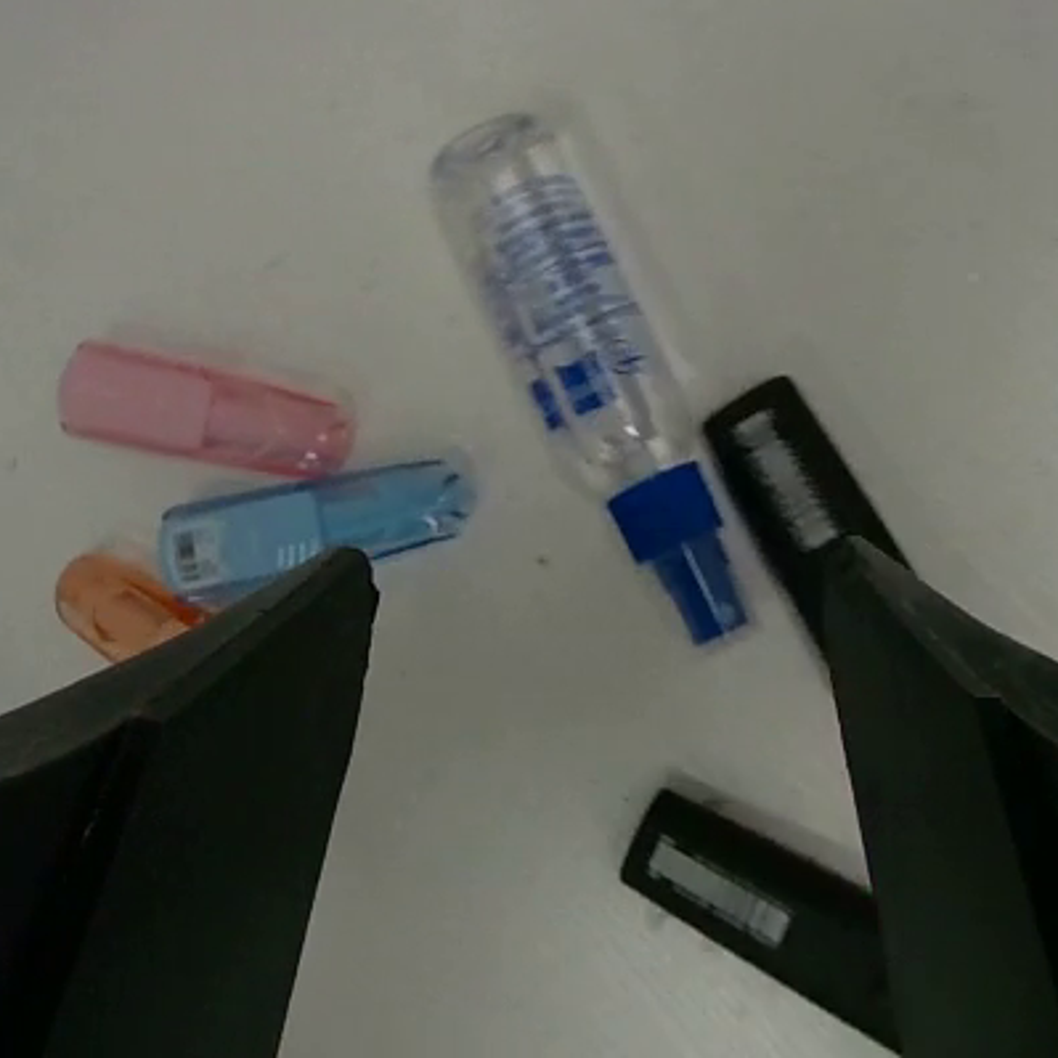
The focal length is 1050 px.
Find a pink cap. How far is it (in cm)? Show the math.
Position in the image: (131, 396)
Endpoints: (196, 457), (214, 368)
Apparent size = sqrt((214 - 196)^2 + (457 - 368)^2) = 91 px
Physical size: about 2.3 cm
Distance = focal length * physical size / apparent size = 1050 * 2.3 / 91 = 26.5 cm
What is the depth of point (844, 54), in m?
0.247
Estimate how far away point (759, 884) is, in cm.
22.5
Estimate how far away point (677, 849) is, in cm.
23.2
